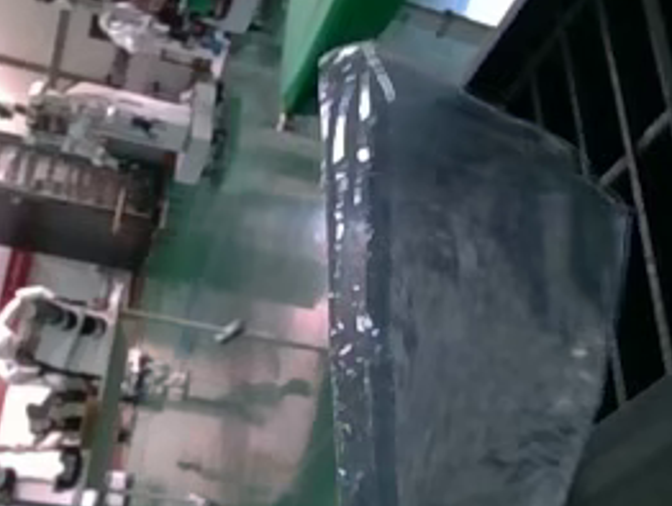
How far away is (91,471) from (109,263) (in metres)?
4.115

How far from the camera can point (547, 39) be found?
0.608 meters

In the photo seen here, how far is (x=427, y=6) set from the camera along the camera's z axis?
1.895 meters

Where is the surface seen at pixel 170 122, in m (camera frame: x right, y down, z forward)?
(-1.063, -0.838, 6.520)

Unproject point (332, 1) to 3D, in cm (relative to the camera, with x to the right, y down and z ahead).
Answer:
(-0.6, -43.5, 175.6)

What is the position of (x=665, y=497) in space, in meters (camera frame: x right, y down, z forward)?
(0.171, 0.126, 0.517)

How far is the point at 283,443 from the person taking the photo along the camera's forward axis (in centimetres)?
438.0

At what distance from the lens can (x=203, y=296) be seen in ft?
21.355

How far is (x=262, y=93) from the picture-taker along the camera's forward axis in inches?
242.69

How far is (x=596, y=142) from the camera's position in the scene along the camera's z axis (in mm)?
553

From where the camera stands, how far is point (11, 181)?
8147mm

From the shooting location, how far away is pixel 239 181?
6240 mm

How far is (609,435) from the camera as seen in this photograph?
0.478 meters
